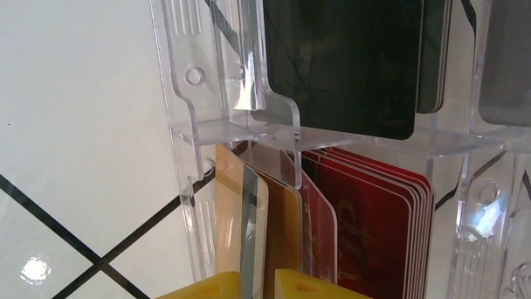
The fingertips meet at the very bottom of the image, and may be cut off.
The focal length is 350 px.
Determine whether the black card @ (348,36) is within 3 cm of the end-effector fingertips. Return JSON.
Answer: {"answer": false}
